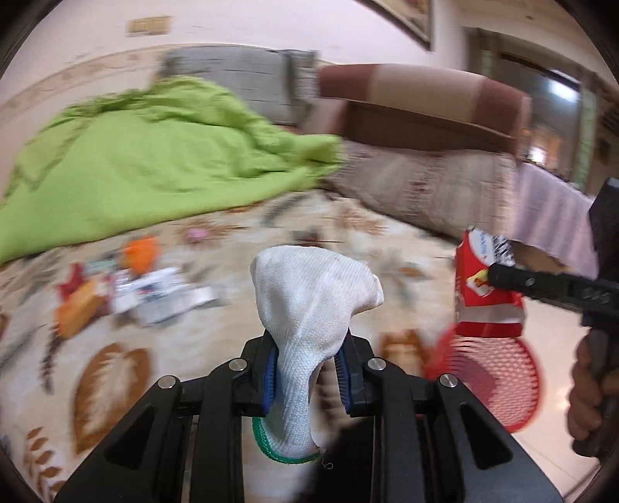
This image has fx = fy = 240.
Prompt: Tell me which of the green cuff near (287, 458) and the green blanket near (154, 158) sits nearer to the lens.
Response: The green cuff is closer.

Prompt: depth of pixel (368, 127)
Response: 85.8cm from the camera.

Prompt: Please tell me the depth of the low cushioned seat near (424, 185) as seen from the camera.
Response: The low cushioned seat near (424, 185) sits about 58.2cm away.

